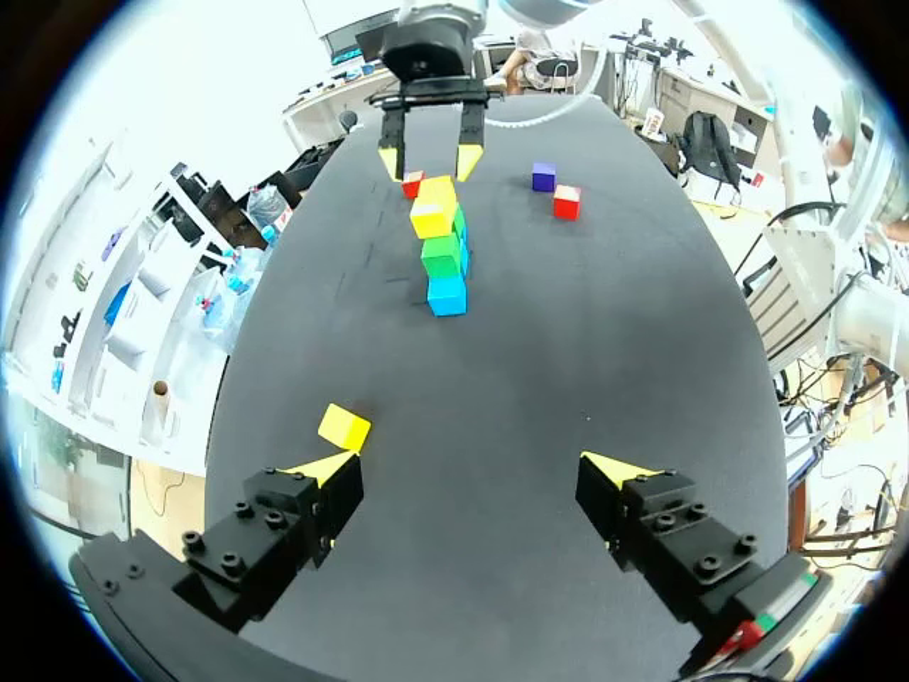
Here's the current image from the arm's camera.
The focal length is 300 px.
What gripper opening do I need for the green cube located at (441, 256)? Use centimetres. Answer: 3.3 cm
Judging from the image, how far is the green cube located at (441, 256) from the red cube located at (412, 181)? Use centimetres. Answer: 20.4 cm
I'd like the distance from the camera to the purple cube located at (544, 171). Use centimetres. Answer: 33.6 cm
